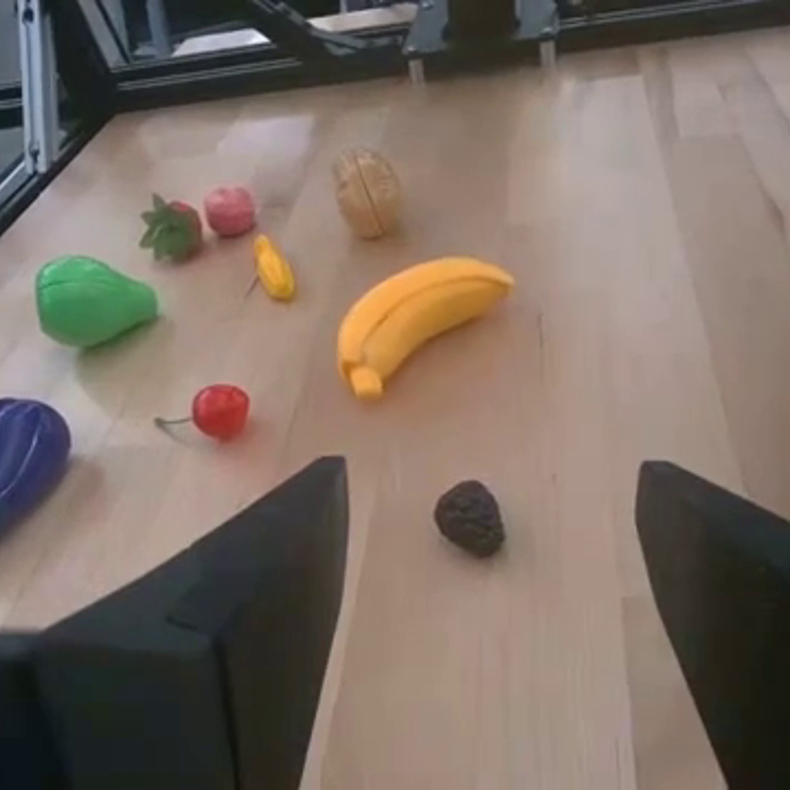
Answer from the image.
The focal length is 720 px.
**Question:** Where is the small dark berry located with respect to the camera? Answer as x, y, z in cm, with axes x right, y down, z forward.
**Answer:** (1.6, 4.2, 25.8)

